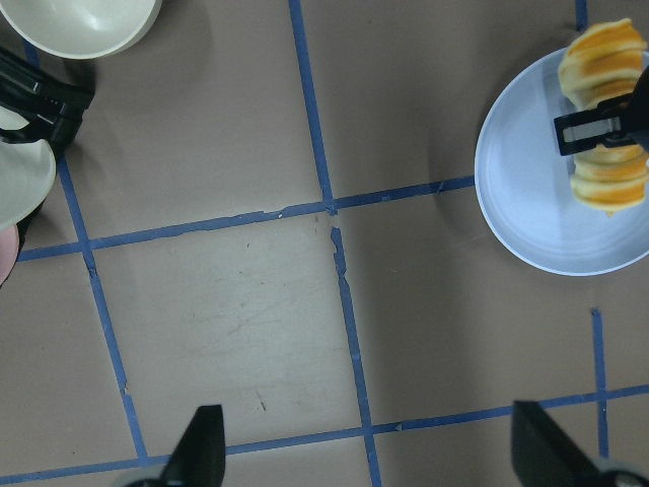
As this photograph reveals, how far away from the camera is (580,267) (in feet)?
1.417

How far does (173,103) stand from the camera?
427 millimetres

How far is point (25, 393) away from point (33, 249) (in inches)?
6.18

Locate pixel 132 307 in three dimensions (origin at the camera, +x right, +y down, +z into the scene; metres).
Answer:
(-0.194, 0.062, 0.468)

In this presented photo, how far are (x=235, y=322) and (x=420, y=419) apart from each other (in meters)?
0.216

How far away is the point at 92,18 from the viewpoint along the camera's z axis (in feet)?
1.325

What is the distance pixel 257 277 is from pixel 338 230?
0.301 ft

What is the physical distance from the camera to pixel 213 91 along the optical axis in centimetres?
42.4

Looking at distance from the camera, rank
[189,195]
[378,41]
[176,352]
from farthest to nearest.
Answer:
[176,352] → [189,195] → [378,41]

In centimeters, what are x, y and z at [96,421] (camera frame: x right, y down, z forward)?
(-24.3, 18.6, 49.5)

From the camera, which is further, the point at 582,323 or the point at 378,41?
the point at 582,323

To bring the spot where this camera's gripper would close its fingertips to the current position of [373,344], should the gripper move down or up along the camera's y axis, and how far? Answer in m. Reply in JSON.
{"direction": "down", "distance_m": 0.042}

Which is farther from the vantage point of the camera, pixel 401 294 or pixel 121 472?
pixel 121 472

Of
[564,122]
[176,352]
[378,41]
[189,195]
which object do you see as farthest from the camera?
[176,352]

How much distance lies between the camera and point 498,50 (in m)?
0.414

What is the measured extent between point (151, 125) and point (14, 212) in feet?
0.445

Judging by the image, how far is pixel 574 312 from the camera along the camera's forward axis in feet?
1.517

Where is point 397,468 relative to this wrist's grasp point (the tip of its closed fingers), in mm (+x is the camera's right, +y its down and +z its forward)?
(62, 180, 340)

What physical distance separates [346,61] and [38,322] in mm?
395

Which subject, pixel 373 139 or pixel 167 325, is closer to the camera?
pixel 373 139

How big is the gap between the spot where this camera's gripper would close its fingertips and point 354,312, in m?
0.306

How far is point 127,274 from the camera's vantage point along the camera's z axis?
46.1 centimetres

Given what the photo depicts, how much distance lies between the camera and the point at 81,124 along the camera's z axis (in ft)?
1.415

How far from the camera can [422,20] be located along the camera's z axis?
41.0 centimetres

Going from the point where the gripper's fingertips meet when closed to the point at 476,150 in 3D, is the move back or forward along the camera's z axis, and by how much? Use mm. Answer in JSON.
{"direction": "forward", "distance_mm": 244}

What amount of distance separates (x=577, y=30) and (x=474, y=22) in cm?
9.1

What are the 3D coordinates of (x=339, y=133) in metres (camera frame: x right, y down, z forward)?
(0.011, -0.103, 0.431)
